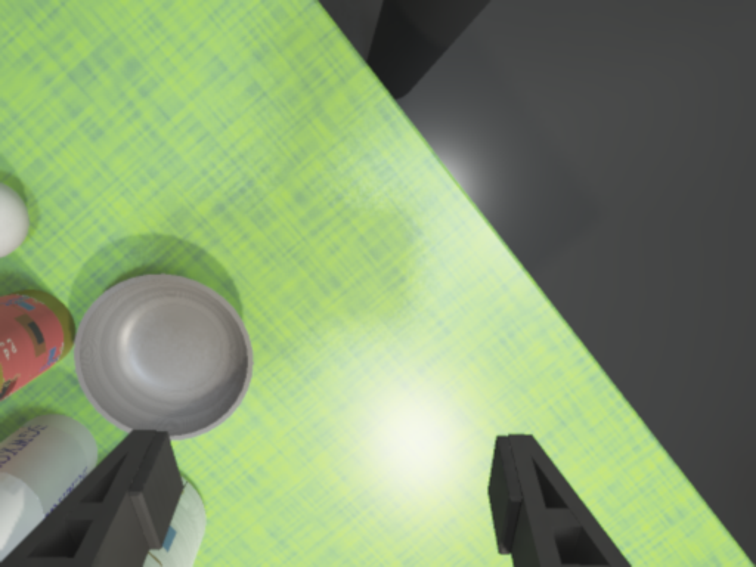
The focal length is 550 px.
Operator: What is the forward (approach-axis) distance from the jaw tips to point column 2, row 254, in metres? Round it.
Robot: 0.17 m from the fingertips.
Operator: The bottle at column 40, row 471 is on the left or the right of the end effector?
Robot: Confirmed: left.
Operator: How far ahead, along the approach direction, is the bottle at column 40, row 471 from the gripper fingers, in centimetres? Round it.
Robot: 11 cm or so.
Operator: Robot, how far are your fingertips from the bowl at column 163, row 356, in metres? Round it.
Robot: I'd put it at 0.24 m.
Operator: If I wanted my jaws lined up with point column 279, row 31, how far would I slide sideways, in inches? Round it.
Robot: 2 in to the left, roughly.
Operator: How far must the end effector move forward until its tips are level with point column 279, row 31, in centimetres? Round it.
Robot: Point column 279, row 31 is 25 cm ahead.
